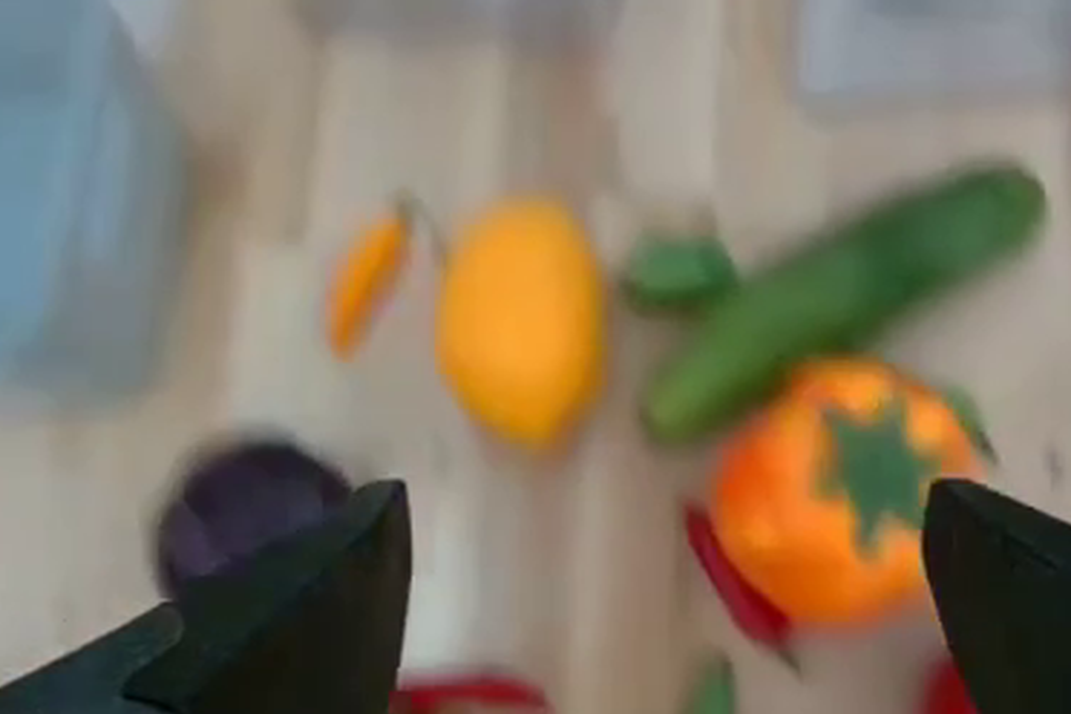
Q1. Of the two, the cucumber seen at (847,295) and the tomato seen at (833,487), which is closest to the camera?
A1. the tomato

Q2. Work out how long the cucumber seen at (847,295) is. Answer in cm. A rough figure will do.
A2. 16 cm

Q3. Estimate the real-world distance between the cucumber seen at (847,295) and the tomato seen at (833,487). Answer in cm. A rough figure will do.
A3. 7 cm

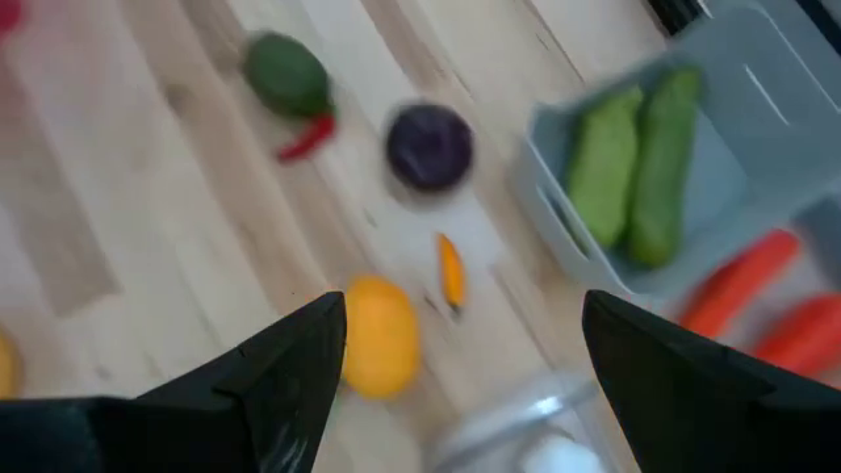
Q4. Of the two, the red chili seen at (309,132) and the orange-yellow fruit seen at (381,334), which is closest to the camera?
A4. the orange-yellow fruit

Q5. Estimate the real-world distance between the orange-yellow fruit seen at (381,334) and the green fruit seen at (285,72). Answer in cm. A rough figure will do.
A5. 19 cm

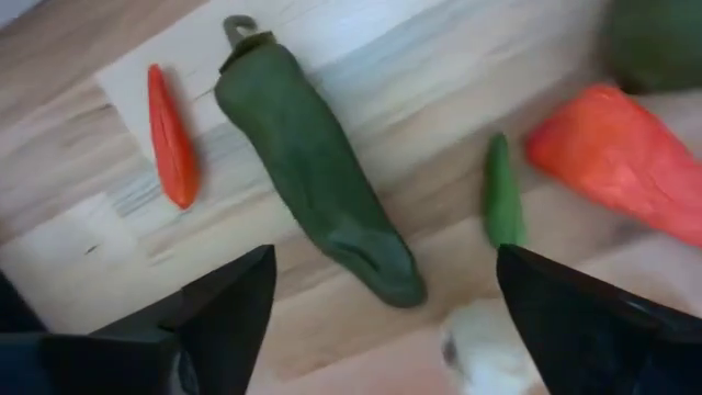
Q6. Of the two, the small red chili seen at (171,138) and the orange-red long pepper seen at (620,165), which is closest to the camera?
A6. the orange-red long pepper

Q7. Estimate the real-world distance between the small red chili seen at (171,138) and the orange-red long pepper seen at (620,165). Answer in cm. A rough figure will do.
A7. 17 cm

